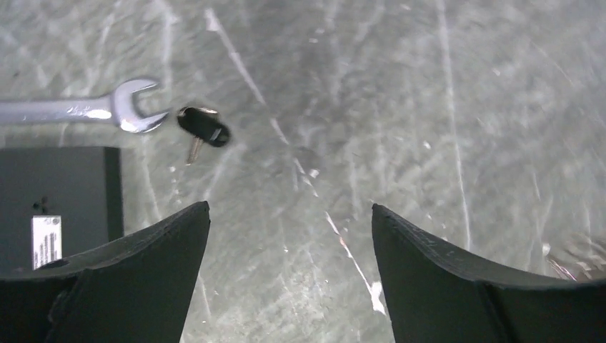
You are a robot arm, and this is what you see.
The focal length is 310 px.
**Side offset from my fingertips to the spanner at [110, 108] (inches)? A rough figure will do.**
Left by 6 inches.

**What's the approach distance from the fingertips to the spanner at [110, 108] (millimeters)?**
129 millimeters.

